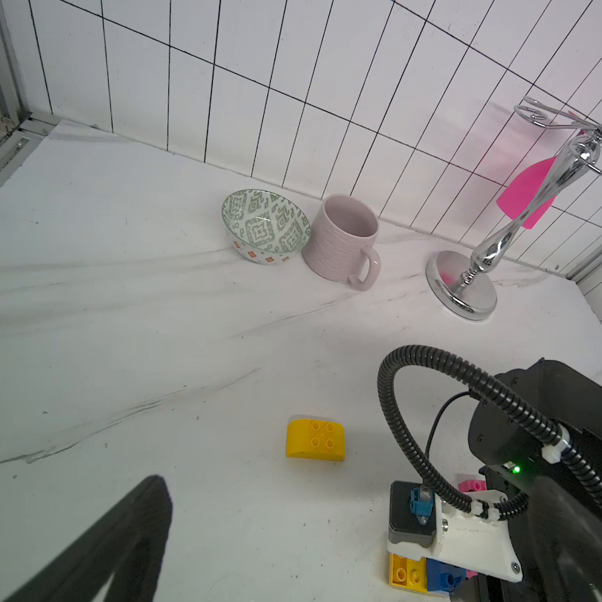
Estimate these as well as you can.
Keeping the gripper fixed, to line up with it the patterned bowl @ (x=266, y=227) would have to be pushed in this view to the right.
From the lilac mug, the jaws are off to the right as seen in the photo.
